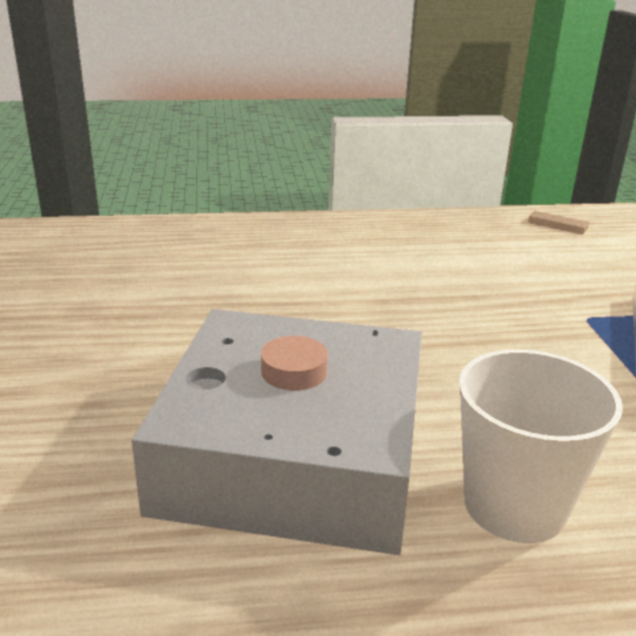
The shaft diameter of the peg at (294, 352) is 41 mm.
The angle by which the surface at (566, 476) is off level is 81 deg.
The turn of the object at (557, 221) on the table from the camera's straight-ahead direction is 60 deg.
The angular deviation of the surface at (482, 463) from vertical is 9 deg.
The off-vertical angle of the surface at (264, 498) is 0 deg.
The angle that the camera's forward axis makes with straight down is 61 deg.
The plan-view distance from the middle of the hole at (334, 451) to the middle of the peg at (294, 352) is 79 mm.
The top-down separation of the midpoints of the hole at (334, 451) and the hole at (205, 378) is 102 mm.
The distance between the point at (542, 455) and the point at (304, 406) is 135 mm.
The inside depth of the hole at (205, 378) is 9 mm.
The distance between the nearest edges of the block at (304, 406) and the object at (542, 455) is 26 mm.
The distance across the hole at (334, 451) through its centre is 8 mm.
